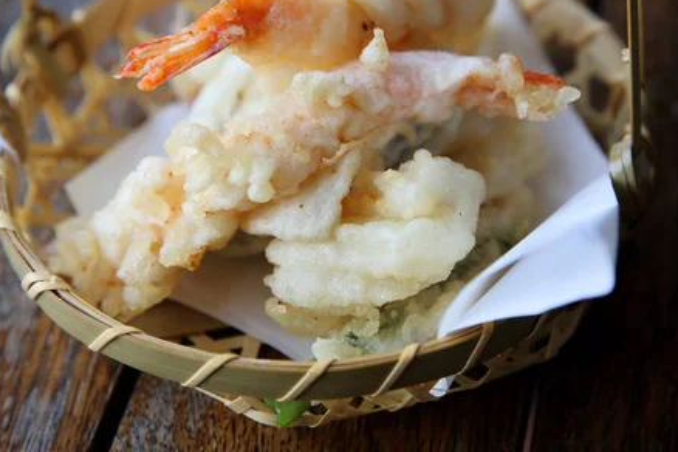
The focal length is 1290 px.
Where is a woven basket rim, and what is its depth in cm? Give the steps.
Location: (191, 356)
Endpoints: (75, 17), (376, 389)
Apparent span = √((376 - 75)² + (389 - 17)²) = 479 px
Actual span ≈ 10.8 cm
Depth = focal length · actual span / apparent span = 1290 · 10.8 / 479 = 29.1 cm
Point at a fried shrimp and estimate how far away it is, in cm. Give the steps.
Location: (290, 155)
Endpoints: (67, 248), (513, 58)
Apparent span = √((513 - 67)² + (248 - 58)²) = 485 px
Actual span ≈ 11.6 cm
Depth = focal length · actual span / apparent span = 1290 · 11.6 / 485 = 30.9 cm
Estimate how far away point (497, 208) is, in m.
0.338
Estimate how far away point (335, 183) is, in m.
0.309
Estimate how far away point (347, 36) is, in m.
0.320
